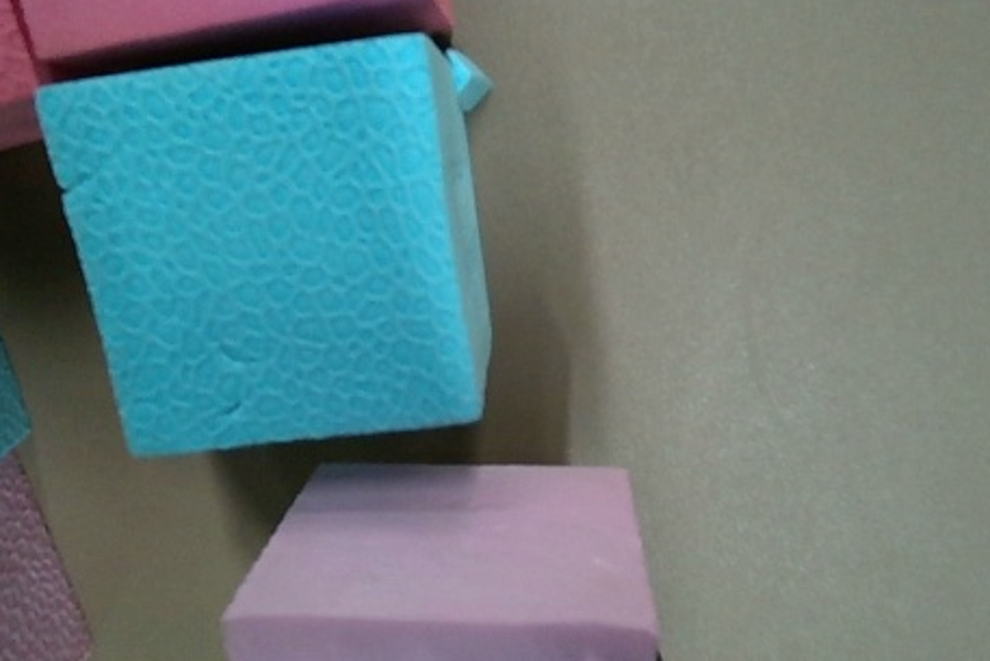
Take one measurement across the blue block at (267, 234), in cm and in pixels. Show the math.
Actual size ≈ 5.8 cm
Edges: (243, 56), (296, 439)
Apparent size = √((296 - 243)² + (439 - 56)²) = 387 px
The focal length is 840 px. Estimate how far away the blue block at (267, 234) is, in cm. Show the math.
Distance from the camera = focal length · actual size / apparent size = 840 · 5.8 / 387 = 12.6 cm
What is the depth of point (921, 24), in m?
0.17
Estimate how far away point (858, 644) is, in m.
0.21
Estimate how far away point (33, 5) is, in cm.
11.9
